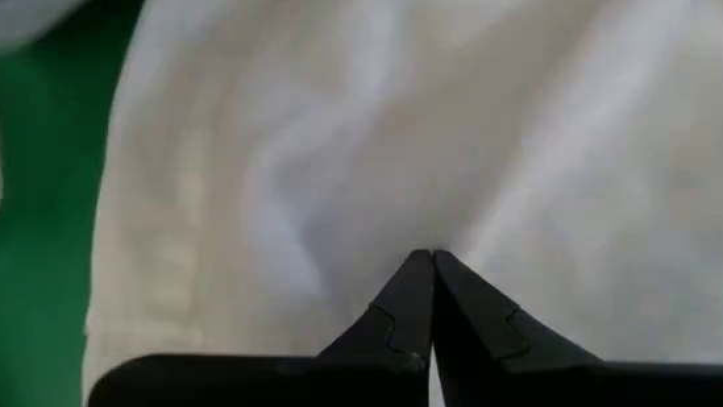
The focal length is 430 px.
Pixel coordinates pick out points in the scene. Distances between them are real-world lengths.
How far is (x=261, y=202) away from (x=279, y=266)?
18 millimetres

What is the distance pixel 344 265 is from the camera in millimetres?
113

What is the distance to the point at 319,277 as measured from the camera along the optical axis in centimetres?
11.4

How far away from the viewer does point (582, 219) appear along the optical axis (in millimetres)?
105

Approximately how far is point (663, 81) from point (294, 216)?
10.1cm

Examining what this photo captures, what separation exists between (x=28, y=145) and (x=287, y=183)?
101mm

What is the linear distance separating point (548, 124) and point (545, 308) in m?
0.046

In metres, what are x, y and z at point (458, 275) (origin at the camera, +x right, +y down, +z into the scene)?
(0.020, 0.015, 0.088)

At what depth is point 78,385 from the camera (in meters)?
0.142

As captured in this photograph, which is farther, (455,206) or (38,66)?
(38,66)

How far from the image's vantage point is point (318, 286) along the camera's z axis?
0.114m

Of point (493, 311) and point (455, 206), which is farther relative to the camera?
point (455, 206)

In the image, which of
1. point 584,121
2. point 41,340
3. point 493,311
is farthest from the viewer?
point 41,340

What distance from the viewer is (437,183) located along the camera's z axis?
4.28 inches

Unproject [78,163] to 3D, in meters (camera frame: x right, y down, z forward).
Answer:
(-0.095, -0.013, 0.146)

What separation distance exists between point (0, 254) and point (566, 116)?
0.599 ft

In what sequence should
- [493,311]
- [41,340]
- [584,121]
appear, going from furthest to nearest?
[41,340] > [584,121] > [493,311]

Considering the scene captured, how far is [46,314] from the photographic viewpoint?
14.5cm

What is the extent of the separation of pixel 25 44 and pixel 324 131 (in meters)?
0.117

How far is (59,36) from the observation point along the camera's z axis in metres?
0.149

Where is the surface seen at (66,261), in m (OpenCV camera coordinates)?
(-0.098, 0.019, 0.145)

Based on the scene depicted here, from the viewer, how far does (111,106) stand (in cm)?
14.6

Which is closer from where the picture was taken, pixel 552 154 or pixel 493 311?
pixel 493 311
